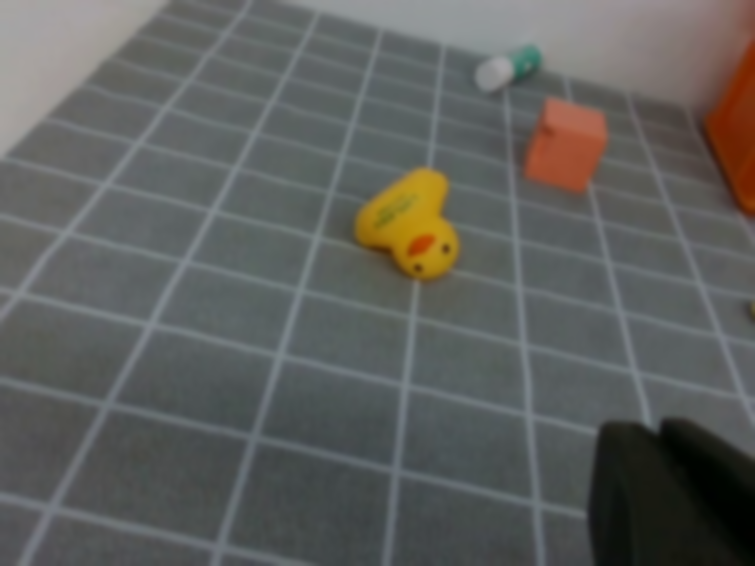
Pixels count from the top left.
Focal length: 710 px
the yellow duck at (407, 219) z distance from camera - 29.7 cm
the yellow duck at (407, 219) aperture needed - 4.0 cm
